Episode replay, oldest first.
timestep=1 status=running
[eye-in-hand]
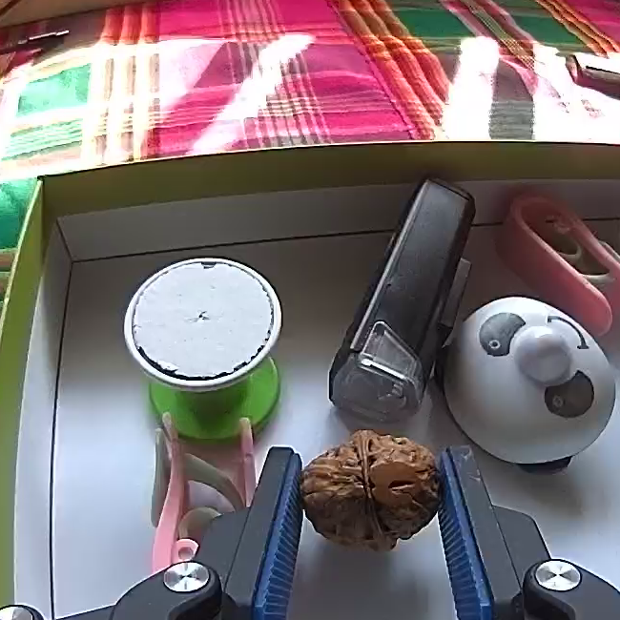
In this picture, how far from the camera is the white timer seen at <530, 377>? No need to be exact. Around 13cm.
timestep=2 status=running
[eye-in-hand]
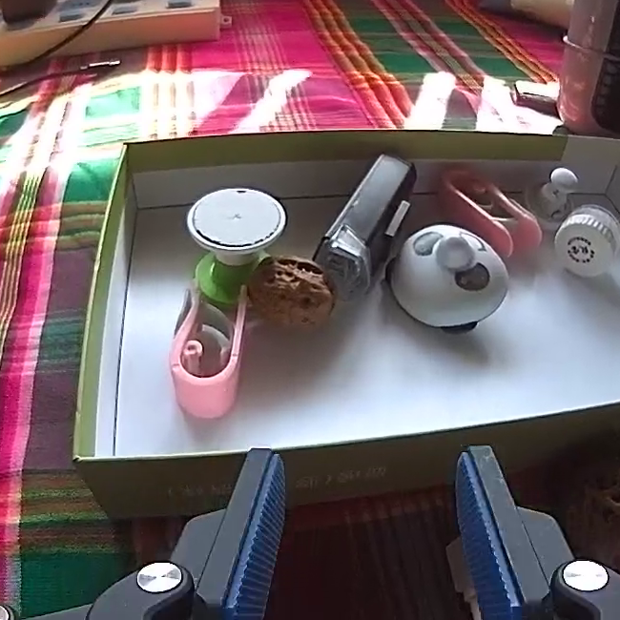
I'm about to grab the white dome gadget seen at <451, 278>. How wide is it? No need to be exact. Around 4cm.
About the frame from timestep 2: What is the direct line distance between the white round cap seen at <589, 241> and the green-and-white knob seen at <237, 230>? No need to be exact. Around 14cm.
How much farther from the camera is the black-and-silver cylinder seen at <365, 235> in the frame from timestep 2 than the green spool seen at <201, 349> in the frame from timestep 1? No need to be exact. 9cm.
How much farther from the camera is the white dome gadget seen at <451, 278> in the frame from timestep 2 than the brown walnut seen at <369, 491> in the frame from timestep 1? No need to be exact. 11cm.
